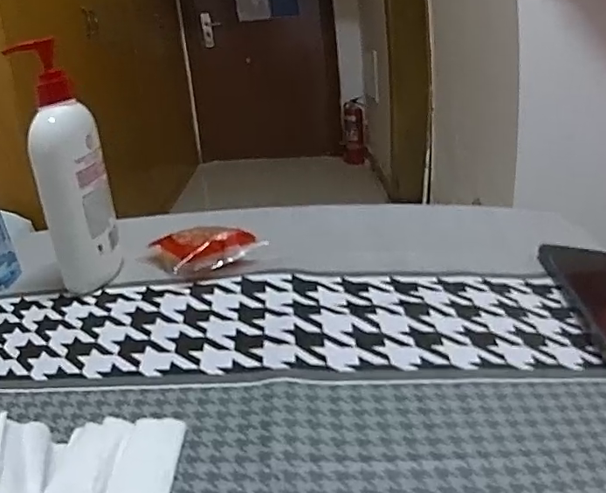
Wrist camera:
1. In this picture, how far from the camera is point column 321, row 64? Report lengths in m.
3.69 m.
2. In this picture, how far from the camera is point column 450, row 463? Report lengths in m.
0.22 m.
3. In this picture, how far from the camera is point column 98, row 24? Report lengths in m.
1.94 m.
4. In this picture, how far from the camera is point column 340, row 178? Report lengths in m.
3.39 m.
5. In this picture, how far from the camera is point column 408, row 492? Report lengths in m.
0.20 m.
